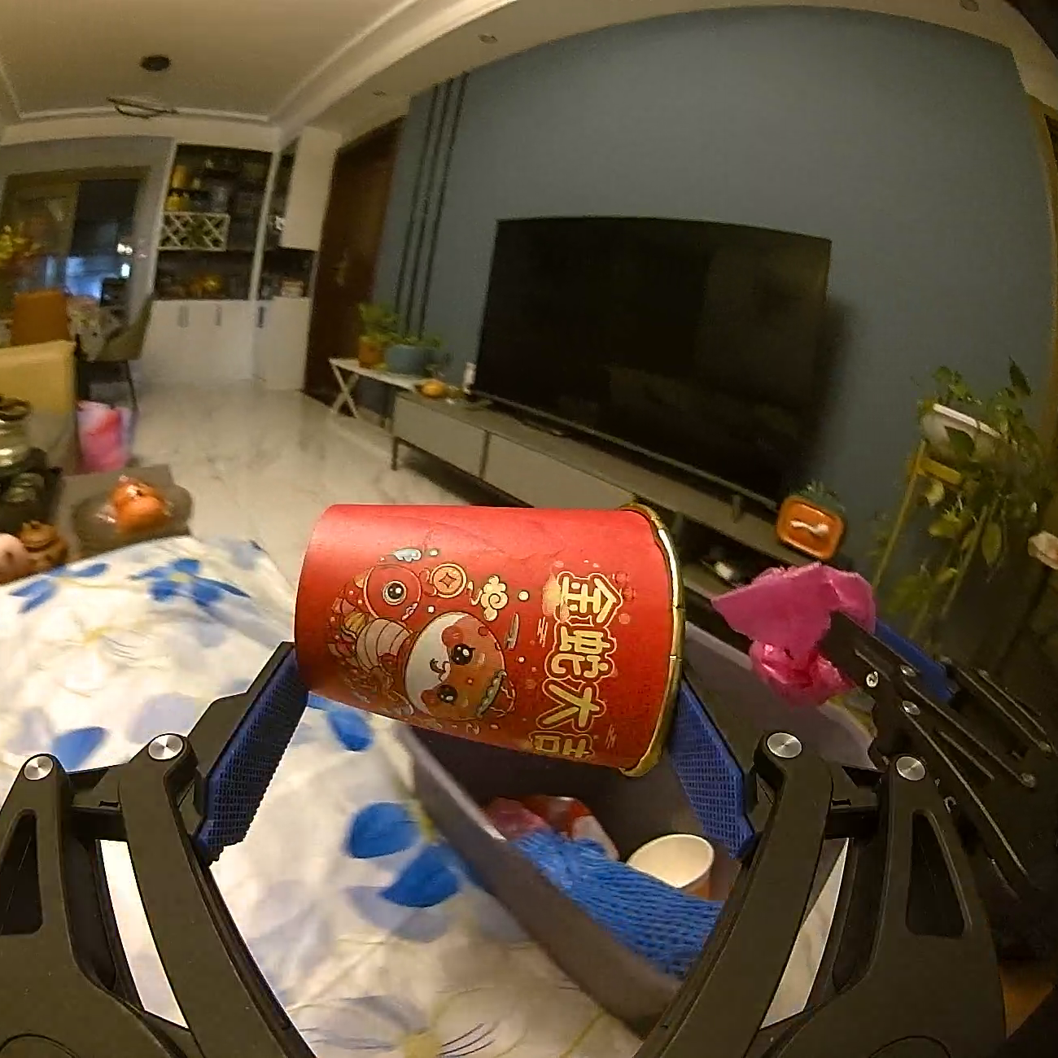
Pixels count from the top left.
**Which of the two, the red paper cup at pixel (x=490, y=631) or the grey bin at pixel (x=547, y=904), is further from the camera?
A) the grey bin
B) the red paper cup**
A) the grey bin

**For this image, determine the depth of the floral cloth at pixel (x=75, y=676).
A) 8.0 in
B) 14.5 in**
A) 8.0 in

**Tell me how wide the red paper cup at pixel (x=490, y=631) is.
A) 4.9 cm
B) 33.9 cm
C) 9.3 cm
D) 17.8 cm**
A) 4.9 cm

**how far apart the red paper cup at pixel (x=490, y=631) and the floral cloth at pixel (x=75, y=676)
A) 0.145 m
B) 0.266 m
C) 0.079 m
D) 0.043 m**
B) 0.266 m

